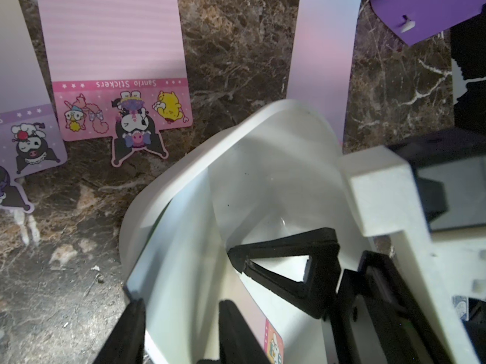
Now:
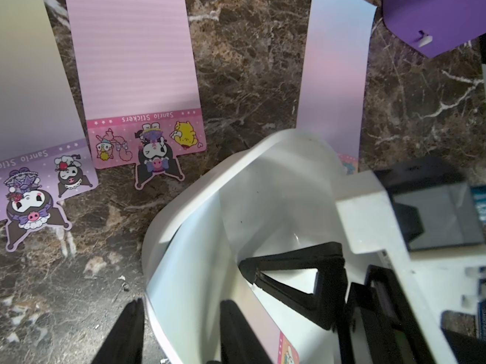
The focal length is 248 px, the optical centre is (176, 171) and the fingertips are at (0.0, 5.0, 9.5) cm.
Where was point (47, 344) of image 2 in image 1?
[4, 349]
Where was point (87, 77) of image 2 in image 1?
[53, 30]
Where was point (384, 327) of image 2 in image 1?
[391, 315]
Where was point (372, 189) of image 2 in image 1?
[391, 162]
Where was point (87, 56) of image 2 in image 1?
[53, 3]
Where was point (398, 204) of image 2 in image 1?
[422, 179]
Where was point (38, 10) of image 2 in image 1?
out of view
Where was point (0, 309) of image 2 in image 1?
out of view
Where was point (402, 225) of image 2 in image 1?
[424, 203]
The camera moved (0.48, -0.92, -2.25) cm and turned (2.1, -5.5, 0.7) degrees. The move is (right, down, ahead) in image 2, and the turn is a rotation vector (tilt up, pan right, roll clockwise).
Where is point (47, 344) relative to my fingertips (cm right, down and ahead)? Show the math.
Same point in image 1: (4, 349)
Lens distortion: small
Without the rotation = (4, 349) rotated by (-2.1, 5.5, -0.7) degrees = (35, 354)
Disparity in x = 35 - 47 = -12 px
Pixels from centre = 35 - 176 = -141 px
Depth = (focal length * move right - pixels from centre * move ahead) / disparity = (248 * 0.48 - (-141) * (-2.25)) / (-12) = (119.04 - 317.25) / (-12) = -198.21 / (-12) = 16.5 cm
Right of the camera ≈ -8.6 cm
Down from the camera ≈ 10.9 cm
Offset = (right, down, depth) - fingertips = (-8.6, 10.9, 16.5) - (0.0, 5.0, 9.5) = (-8.6, 5.9, 7.0) cm
Would closing now pinch that exact spot? no
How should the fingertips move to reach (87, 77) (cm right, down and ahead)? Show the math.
Same point in image 1: (53, 30)
Lens distortion: small
Without the rotation = (53, 30) rotated by (-2.1, 5.5, -0.7) degrees = (82, 49)
Disparity in y = 49 - 77 = -28 px
Pixels from centre = 49 - 171 = -122 px
Depth = (focal length * move down - pixels from centre * move ahead) / disparity = (248 * (-0.92) - (-122) * (-2.25)) / (-28) = (-228.16 - 274.5) / (-28) = -502.66 / (-28) = 18.0 cm
Right of the camera ≈ -6.4 cm
Down from the camera ≈ -6.3 cm
Offset = (right, down, depth) - fingertips = (-6.4, -6.3, 18.0) - (0.0, 5.0, 9.5) = (-6.4, -11.3, 8.5) cm
Would closing now pinch that exact spot? no
